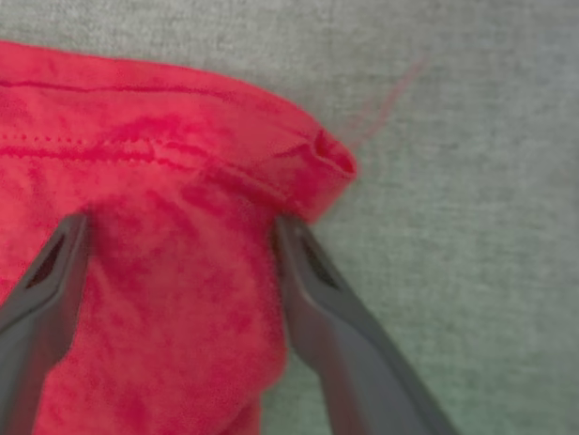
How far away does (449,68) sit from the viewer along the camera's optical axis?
0.103 m

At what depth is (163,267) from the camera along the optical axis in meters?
0.095

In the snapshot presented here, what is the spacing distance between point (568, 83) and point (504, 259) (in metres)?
0.038

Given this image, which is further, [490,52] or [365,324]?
[490,52]

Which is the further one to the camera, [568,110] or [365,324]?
[568,110]

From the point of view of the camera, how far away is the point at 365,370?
0.075 m

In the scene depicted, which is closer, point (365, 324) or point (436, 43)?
point (365, 324)

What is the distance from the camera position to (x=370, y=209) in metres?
0.101

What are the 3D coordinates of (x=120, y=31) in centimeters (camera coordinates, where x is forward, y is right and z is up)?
(9.7, -3.8, 4.3)

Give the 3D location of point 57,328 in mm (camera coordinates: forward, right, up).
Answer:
(74, -40, -20)

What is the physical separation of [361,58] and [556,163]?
4.4 centimetres

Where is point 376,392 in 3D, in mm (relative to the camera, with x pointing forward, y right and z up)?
(73, 12, -26)

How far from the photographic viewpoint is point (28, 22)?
0.313 feet

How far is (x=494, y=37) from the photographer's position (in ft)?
0.341

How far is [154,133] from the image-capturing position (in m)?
0.093

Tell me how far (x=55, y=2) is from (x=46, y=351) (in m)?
0.079

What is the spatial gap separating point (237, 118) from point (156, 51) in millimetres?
25

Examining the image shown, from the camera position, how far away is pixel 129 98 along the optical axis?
93 millimetres

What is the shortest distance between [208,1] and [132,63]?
22 mm

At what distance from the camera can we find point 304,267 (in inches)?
3.48

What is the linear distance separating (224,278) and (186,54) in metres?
0.050
